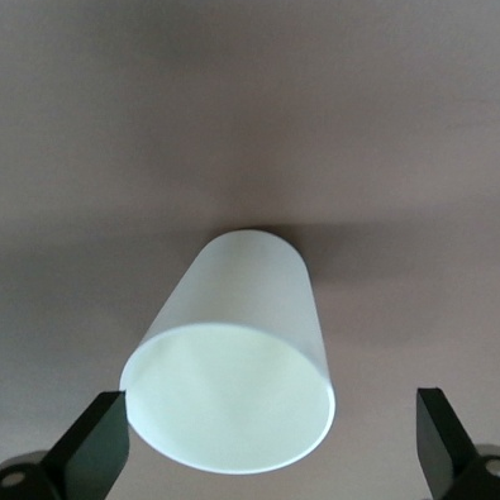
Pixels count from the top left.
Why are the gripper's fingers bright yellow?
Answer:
They aren't yellow; the gripper's fingers are dark, close to black.
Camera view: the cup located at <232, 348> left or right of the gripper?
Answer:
left
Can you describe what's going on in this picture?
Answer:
A plain white, tapered cup-like object is on a smooth greyish-brown surface, with a wide rounded end facing the camera. Two dark gripper fingers reach in from the lower left and lower right corners. Soft shadows fall across the surface, and nothing else is around.
